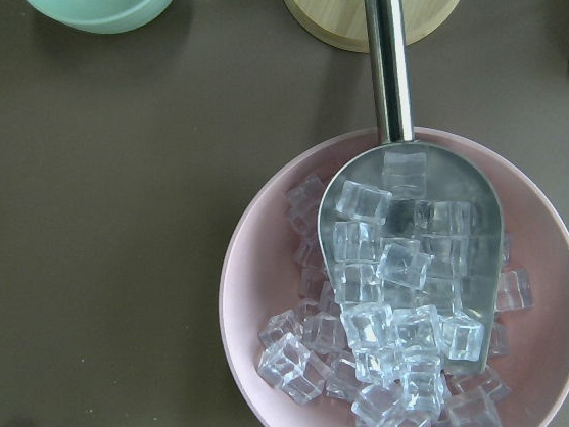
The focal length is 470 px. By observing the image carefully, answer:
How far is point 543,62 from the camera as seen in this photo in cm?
35.9

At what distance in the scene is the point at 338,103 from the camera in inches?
14.64

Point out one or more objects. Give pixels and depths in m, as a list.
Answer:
- pink ice bowl (259,275): 0.310 m

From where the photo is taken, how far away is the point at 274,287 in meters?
0.328

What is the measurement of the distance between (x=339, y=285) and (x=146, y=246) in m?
0.176

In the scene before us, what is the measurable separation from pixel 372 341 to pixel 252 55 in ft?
0.796

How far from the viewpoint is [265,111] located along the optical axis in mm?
377

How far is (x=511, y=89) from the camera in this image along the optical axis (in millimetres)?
360

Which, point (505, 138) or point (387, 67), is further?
point (505, 138)

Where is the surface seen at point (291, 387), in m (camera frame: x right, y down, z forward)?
(0.004, 0.109, 0.292)

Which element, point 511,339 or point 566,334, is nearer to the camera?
point 566,334

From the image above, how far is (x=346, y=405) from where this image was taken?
307 mm

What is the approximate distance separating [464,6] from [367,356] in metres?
0.279

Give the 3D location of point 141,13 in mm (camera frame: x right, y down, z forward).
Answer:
(-104, -145, 346)

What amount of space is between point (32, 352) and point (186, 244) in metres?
0.151

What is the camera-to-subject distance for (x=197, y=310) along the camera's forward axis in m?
0.367

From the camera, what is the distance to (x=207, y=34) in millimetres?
388

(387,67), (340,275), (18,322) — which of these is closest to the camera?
(387,67)
